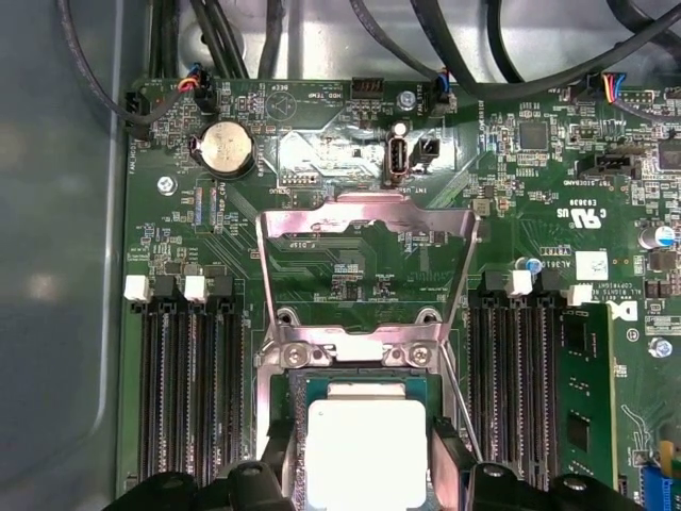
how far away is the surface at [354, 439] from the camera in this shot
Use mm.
It's 142 millimeters away.

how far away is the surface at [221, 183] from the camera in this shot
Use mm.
It's 166 millimeters away.

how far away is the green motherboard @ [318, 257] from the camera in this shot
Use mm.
It's 165 millimeters away.

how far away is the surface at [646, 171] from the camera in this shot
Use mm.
It's 171 millimeters away.

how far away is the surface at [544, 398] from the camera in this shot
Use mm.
It's 159 millimeters away.

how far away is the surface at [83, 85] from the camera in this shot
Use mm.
It's 140 millimeters away.

